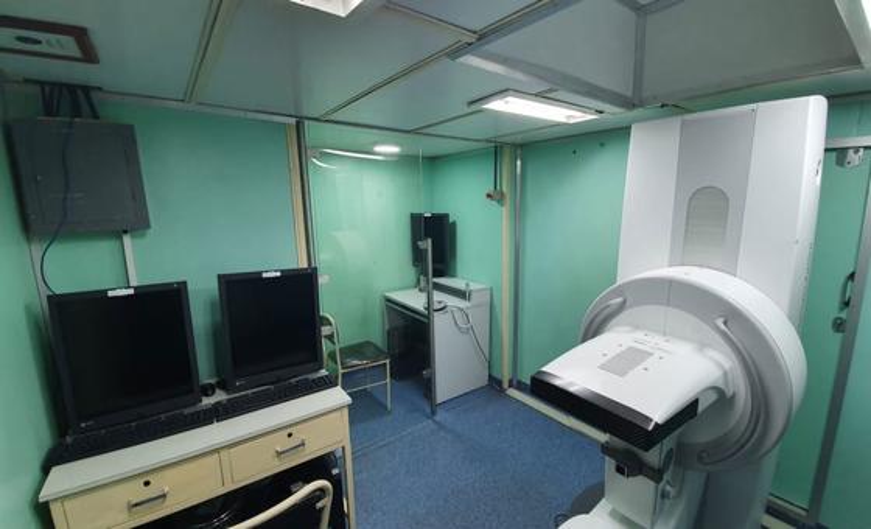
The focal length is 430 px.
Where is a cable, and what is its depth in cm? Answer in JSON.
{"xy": [62, 206], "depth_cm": 125.8}
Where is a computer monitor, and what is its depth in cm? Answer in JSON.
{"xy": [123, 353], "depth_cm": 130.4}
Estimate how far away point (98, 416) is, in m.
1.277
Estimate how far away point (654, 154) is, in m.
1.241
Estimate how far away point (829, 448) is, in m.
1.517
